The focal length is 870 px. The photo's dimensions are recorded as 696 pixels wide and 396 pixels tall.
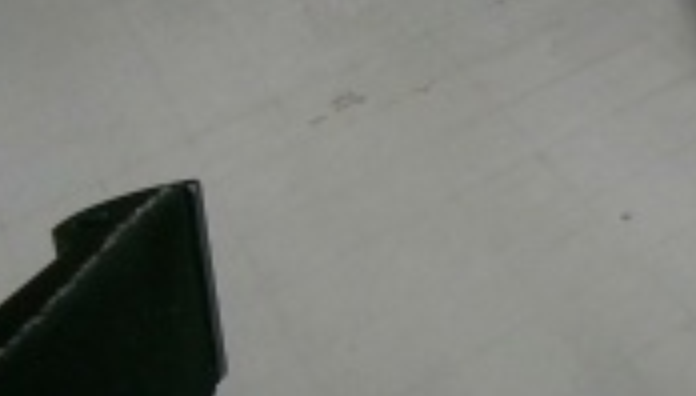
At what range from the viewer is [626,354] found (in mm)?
167

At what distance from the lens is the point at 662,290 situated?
175 millimetres

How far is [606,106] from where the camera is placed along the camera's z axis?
213mm

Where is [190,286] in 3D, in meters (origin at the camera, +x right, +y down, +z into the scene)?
(-0.016, 0.009, 0.099)

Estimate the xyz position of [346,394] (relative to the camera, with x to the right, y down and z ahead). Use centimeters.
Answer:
(0.0, 3.9, 17.8)

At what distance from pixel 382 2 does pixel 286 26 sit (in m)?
0.029

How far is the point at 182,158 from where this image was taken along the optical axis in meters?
0.236

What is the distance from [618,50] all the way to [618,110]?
0.076 feet

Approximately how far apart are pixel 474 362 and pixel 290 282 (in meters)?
0.047

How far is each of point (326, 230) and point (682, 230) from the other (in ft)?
0.267

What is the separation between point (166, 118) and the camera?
0.248 meters

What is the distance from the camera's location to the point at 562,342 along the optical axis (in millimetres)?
173

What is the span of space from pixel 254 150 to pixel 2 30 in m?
0.108

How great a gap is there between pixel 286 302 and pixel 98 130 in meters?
0.085

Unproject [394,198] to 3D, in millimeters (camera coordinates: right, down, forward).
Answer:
(12, 0, 210)

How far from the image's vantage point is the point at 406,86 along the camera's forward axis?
23.5cm

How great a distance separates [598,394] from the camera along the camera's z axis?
0.536ft

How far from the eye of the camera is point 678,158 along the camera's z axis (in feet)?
0.644
